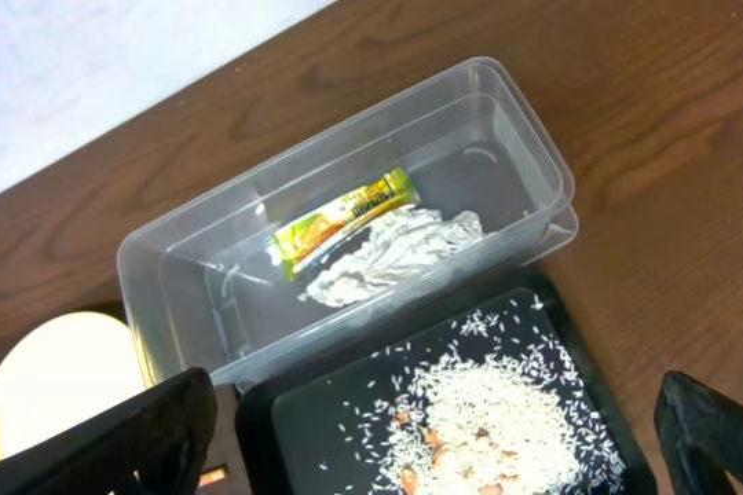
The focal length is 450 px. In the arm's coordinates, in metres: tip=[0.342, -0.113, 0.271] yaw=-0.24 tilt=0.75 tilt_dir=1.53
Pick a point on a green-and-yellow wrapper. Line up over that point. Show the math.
Green-and-yellow wrapper: at (313, 234)
Where the gripper would land: (495, 391)
Error right in the image ≈ -0.153 m
Error up in the image ≈ 0.131 m
Image right, in the arm's axes = (cos(yaw), sin(yaw)) = (cos(-0.24), sin(-0.24)) = (0.971, -0.238)
Image up, in the arm's axes = (-sin(yaw), cos(yaw)) = (0.238, 0.971)
Move = error right × image right + error up × image up = -0.153 × (0.971, -0.238) + 0.131 × (0.238, 0.971) = (-0.117, 0.164) m
Goal = tip + move = (0.342, -0.113) + (-0.117, 0.164) = (0.225, 0.051) m
Length of the move = √((-0.117)² + 0.164²) = 0.201 m
Lined up to begin with (within 0.02 m)? 0.201 ≥ 0.02, so no
